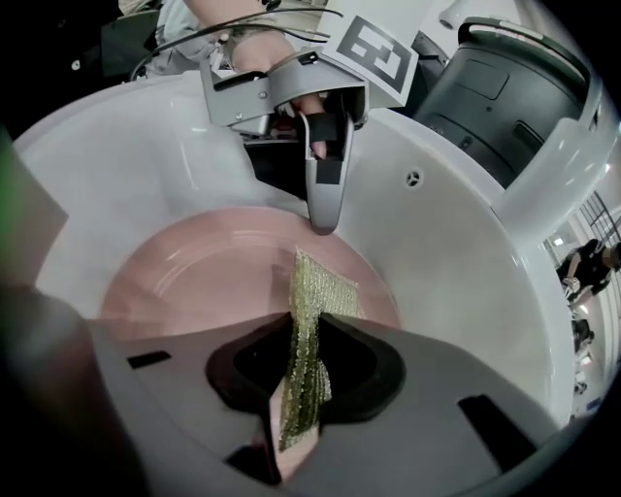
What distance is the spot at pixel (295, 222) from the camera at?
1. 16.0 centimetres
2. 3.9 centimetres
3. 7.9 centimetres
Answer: 1
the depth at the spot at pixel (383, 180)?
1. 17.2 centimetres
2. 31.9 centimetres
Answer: 1
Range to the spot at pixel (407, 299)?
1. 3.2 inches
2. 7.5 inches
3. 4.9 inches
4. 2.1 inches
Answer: 3
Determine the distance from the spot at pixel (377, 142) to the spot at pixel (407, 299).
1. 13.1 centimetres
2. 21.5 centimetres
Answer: 2
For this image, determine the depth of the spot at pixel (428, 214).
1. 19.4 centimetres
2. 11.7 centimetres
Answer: 2
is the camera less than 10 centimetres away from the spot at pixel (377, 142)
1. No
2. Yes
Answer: 1
